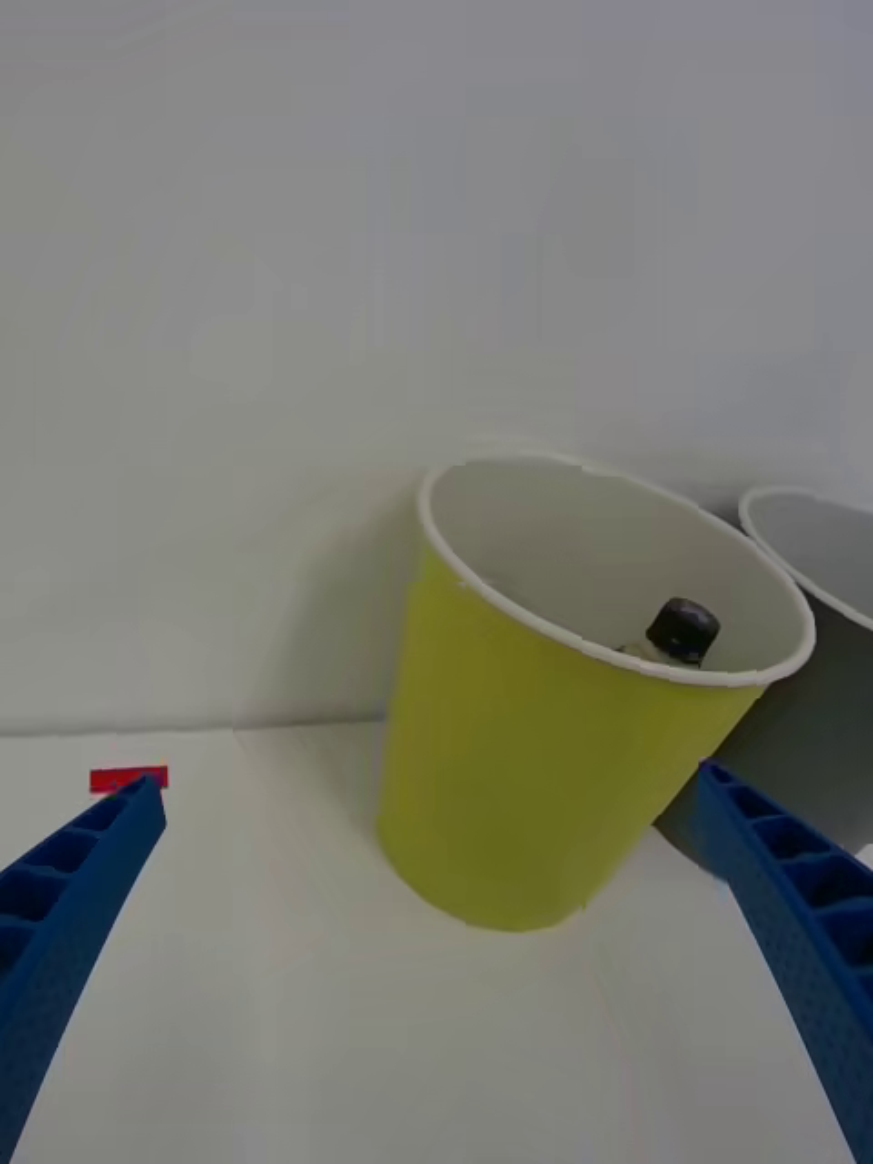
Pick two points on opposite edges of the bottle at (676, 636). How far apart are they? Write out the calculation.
Physical size ≈ 3.5 cm
Opposite edges: (651, 623), (706, 651)
Size in pixels = √((706 - 651)² + (651 - 623)²) = 62 px
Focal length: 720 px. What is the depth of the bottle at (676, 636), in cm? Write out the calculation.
Depth = focal length · physical size / size in pixels = 720 · 3.5 / 62 = 40.6 cm
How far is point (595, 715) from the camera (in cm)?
30.6
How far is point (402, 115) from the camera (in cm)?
31.7
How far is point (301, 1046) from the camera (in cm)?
34.9
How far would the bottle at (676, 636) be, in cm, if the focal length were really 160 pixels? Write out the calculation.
Depth = focal length · physical size / size in pixels = 160 · 3.5 / 62 = 9.0 cm
